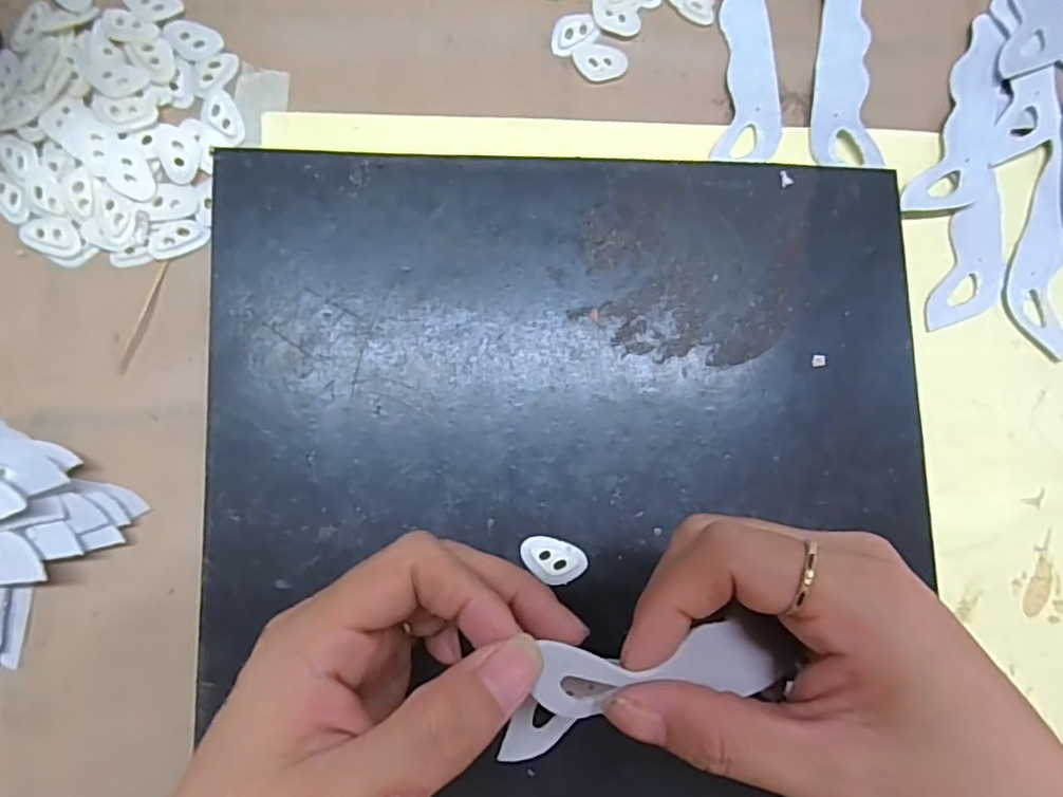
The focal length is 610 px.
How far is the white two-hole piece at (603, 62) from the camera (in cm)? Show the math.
Endpoints: (573, 62), (628, 62)
Real size ~ 2.7 cm
Size in pixels = 628 - 573 = 55 px
Depth = focal length * real size / size in pixels = 610 * 2.7 / 55 = 29.9 cm
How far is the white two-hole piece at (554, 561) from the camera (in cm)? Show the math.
Endpoints: (520, 546), (587, 568)
Real size ~ 2.8 cm
Size in pixels = sqrt((587 - 520)**2 + (568 - 546)**2) = 71 px
Depth = focal length * real size / size in pixels = 610 * 2.8 / 71 = 24.1 cm
